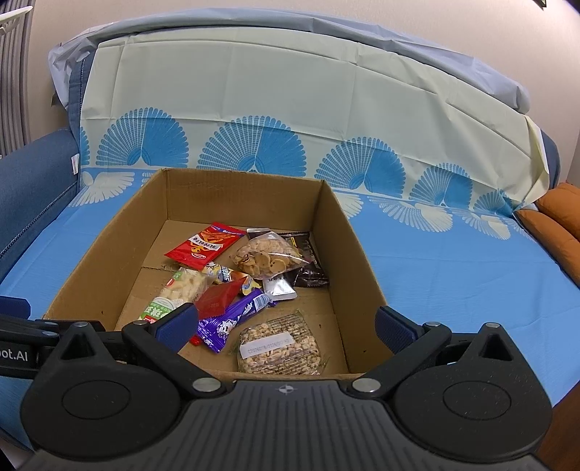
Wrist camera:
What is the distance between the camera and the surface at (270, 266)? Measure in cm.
roughly 33.9 cm
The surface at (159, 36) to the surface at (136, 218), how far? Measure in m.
roughly 0.537 m
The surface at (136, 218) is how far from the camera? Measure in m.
roughly 0.327 m
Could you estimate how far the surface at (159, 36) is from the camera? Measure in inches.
roughly 19.1 in
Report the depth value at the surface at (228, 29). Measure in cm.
roughly 51.1 cm
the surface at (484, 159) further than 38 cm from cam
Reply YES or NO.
YES
